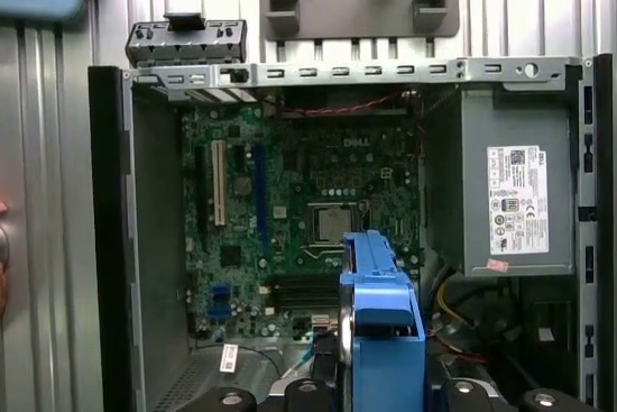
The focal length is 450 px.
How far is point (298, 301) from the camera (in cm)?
45.8
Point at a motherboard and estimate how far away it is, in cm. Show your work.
Location: (277, 185)
Edge pixels: (185, 224), (420, 217)
Apparent size = sqrt((420 - 185)^2 + (224 - 217)^2) = 235 px
Actual size: about 24.4 cm
Depth = focal length * actual size / apparent size = 450 * 24.4 / 235 = 46.7 cm
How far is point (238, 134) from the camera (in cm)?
45.5
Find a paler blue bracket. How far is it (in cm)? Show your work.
Location: (387, 333)
Edge pixels: (352, 333), (423, 326)
Apparent size = sqrt((423 - 352)^2 + (333 - 326)^2) = 71 px
Actual size: about 2.1 cm
Depth = focal length * actual size / apparent size = 450 * 2.1 / 71 = 13.3 cm
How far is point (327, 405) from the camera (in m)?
0.101
